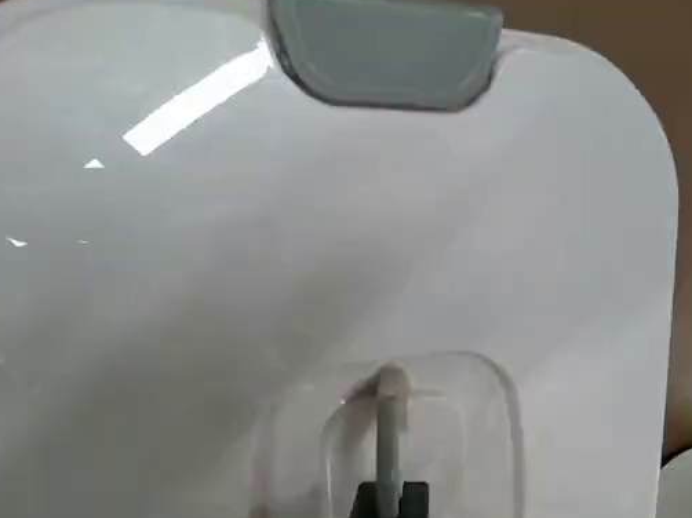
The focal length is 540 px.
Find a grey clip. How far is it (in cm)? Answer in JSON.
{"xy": [356, 46], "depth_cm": 13.3}
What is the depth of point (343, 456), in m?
0.17
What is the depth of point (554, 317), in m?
0.18
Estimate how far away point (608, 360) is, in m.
0.19
